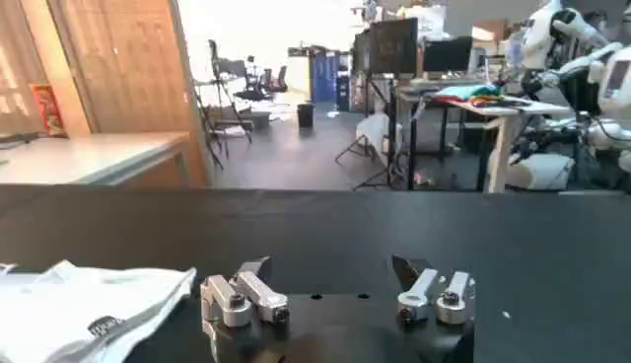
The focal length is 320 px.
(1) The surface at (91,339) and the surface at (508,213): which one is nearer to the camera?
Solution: The surface at (91,339)
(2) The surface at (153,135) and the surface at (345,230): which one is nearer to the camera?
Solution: The surface at (345,230)
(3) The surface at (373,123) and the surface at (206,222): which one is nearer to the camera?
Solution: The surface at (206,222)
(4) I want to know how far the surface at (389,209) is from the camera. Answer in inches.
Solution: Approximately 21.5 inches
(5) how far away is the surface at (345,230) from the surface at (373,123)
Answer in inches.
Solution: Approximately 123.0 inches
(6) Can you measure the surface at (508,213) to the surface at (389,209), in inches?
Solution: Approximately 7.4 inches
